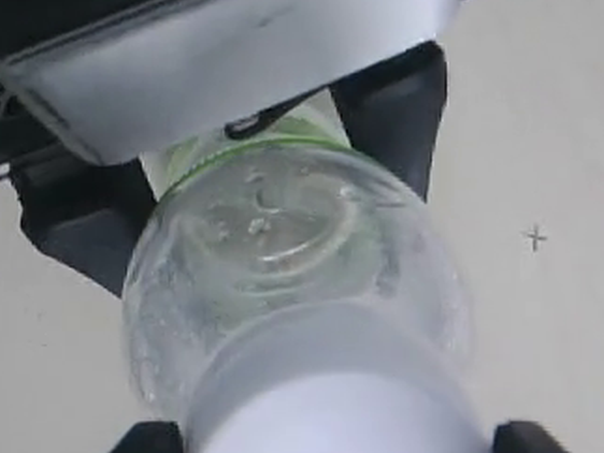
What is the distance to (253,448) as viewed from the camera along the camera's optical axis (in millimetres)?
111

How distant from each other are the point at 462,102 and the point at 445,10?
20.7cm

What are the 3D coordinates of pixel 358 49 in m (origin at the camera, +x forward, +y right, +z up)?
(0.144, 0.009, 0.028)

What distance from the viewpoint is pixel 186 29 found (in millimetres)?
133

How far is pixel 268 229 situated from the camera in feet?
0.524

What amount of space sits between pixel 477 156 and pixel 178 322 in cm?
21.5

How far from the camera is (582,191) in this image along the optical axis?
1.165 ft

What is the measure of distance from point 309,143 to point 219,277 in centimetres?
4.4

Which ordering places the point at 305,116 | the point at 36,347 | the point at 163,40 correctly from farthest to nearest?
the point at 36,347 > the point at 305,116 > the point at 163,40

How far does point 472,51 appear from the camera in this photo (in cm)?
34.8

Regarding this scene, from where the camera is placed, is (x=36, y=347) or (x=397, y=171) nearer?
(x=397, y=171)

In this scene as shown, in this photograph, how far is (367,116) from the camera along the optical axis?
8.61 inches

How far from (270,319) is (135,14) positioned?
0.047 m

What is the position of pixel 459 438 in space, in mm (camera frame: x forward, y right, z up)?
(112, 19, -26)

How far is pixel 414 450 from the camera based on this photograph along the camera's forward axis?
11.2cm

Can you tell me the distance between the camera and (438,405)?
112 millimetres

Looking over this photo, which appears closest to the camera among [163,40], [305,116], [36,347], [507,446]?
[507,446]

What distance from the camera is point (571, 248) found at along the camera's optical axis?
14.00 inches

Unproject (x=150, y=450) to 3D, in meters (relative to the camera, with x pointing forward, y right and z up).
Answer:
(0.107, -0.017, -0.026)

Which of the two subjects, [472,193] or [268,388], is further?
[472,193]

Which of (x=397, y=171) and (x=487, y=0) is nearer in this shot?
(x=397, y=171)
